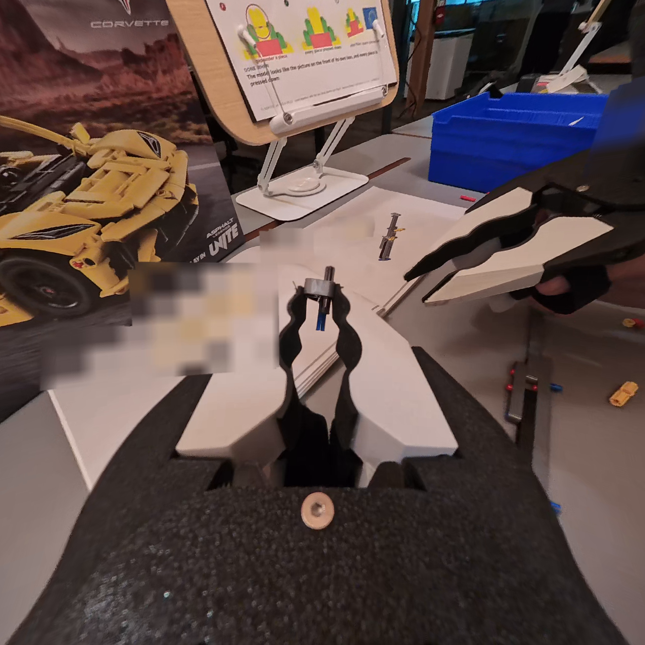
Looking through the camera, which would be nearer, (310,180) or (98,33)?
(98,33)

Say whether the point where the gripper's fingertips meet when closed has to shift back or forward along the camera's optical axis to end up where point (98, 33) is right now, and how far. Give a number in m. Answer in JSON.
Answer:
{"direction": "forward", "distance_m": 0.052}

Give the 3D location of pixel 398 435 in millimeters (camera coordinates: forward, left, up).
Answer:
(67, -19, -28)

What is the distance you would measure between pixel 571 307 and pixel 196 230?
0.360 meters

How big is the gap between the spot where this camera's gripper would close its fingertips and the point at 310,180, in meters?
0.454

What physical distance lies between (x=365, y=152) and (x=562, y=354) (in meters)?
0.619

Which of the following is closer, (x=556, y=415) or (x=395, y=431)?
(x=395, y=431)

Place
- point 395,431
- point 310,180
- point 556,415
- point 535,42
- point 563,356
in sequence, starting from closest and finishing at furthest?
point 395,431 → point 556,415 → point 563,356 → point 310,180 → point 535,42

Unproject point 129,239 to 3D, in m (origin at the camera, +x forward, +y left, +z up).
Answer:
(0.264, 0.188, 0.081)

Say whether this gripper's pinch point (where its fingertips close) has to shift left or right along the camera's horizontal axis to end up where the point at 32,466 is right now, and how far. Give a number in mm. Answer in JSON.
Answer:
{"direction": "left", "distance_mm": 211}

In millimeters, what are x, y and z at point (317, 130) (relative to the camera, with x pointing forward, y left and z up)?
(2260, 38, 1601)

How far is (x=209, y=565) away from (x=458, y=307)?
28.9 centimetres

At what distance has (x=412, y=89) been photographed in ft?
12.100

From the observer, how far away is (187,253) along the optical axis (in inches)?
12.65

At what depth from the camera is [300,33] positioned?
13.20 inches

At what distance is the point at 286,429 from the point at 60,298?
0.272 m

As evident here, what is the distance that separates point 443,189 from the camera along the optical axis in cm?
47.7

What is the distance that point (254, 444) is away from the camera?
0.215ft

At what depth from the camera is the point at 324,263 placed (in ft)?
1.120

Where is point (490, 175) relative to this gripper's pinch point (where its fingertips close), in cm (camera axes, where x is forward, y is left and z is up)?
(28.0, -26.9, 22.0)

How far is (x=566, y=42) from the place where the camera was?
1.946m

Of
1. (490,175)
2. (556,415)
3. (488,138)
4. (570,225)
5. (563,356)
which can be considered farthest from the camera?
(490,175)

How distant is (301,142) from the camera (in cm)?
328.4

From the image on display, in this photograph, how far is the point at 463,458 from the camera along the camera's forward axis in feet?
0.205

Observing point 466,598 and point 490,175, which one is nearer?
point 466,598

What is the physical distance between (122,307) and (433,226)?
15.70 inches

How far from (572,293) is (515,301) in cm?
3.0
